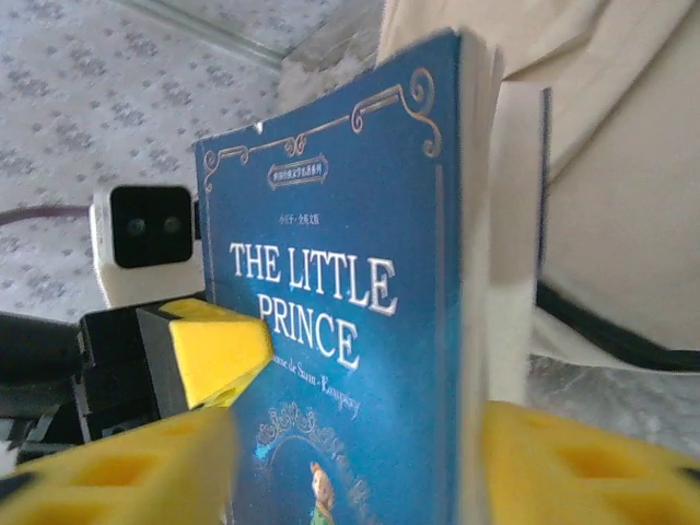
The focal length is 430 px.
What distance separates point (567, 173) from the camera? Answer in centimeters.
25.9 centimeters
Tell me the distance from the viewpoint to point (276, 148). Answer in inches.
5.4 inches
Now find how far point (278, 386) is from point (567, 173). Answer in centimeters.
21.5 centimeters
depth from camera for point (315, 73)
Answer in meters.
0.645 meters
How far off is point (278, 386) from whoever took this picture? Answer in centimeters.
15.1 centimeters
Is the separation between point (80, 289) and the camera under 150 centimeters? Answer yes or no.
yes
